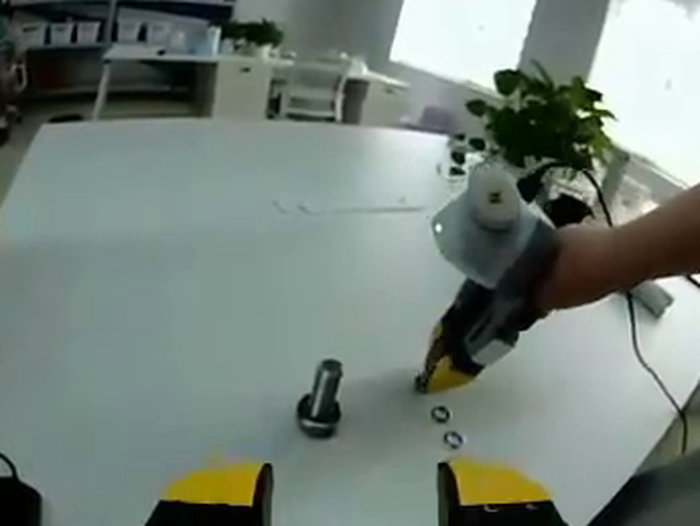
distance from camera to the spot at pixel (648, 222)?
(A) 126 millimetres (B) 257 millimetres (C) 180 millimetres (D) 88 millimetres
(B)
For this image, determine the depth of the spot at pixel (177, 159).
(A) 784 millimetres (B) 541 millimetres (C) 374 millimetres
(A)
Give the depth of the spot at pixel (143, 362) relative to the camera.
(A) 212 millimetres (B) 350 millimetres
(B)
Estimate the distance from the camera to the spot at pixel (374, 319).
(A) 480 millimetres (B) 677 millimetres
(A)
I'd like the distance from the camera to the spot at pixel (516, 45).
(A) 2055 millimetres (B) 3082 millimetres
(B)
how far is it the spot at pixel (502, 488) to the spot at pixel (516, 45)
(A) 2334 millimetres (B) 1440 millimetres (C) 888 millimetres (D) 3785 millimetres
(D)
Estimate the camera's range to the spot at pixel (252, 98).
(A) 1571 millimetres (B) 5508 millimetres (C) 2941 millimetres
(C)
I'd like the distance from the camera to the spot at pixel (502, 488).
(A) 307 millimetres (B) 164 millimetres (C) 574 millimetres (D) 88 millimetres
(D)
